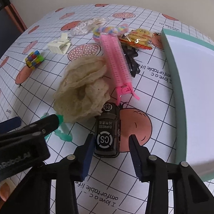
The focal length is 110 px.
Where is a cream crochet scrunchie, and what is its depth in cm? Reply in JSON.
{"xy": [82, 93], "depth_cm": 14.4}
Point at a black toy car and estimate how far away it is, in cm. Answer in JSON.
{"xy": [108, 134], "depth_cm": 11.9}
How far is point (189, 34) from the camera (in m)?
0.21
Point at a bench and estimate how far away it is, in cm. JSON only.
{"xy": [153, 93], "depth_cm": 16.0}
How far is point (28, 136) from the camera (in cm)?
6.2
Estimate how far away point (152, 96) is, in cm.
15.8
